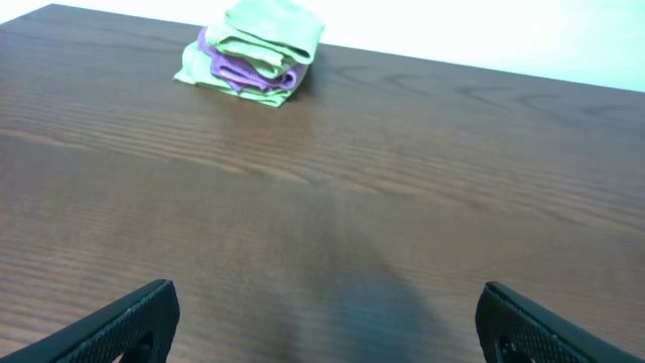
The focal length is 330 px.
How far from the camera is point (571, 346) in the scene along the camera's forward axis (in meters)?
0.060

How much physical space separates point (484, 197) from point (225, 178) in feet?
0.857

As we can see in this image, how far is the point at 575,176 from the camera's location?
37.7 centimetres

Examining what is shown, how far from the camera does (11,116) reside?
34.8 centimetres

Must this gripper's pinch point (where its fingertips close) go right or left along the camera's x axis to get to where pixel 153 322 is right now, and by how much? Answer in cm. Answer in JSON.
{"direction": "left", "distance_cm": 4.3}

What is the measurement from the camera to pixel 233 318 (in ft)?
0.731

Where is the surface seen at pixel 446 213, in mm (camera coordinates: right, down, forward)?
(118, 30, 314)

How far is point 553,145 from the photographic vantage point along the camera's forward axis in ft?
1.376

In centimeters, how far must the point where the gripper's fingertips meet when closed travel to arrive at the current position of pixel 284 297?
15.3

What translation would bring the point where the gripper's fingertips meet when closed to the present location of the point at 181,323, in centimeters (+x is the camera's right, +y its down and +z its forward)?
(-9.4, 6.1, 12.2)

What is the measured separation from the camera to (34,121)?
1.137 ft

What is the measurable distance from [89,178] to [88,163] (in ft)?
0.073

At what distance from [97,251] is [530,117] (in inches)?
21.13

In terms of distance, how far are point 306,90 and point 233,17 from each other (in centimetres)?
13.6

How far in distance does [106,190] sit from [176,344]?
16.2 cm

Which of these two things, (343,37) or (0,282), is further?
(343,37)

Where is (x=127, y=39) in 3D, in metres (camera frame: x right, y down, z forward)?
(-0.309, -0.222, 0.507)

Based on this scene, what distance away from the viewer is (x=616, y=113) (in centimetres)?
50.4

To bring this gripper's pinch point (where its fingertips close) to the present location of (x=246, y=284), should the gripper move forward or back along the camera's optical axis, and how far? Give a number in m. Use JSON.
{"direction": "forward", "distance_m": 0.146}

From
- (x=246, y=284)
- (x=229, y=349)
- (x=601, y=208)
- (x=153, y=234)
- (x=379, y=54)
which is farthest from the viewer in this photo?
(x=379, y=54)

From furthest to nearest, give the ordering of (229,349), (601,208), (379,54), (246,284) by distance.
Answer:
1. (379,54)
2. (601,208)
3. (246,284)
4. (229,349)

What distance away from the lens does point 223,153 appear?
0.342 m

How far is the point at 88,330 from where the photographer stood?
0.063 meters

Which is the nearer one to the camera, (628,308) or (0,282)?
(0,282)

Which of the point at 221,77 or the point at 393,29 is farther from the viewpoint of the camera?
the point at 393,29

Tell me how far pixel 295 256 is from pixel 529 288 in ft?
0.628

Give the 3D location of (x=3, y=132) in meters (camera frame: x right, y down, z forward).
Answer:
(-0.326, -0.050, 0.329)
